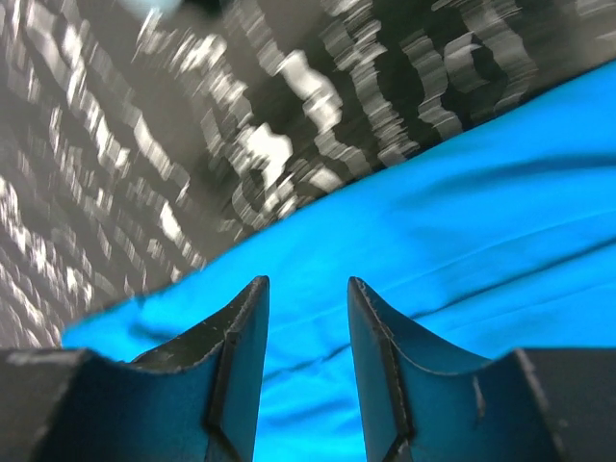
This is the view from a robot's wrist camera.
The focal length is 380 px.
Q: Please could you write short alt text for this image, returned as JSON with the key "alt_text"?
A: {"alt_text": "Wrist-camera view of black gripper fingers above bright blue fabric on a dark surface with pale streaks"}
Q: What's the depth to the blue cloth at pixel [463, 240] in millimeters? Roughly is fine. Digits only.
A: 229
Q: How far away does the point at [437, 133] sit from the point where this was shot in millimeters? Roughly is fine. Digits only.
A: 217
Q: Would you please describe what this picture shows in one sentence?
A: A black two-fingered gripper is positioned over a bright blue piece of fabric lying on a dark surface with streaky, light-coloured markings.
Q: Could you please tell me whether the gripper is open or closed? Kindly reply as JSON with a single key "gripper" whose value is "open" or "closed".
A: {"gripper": "open"}
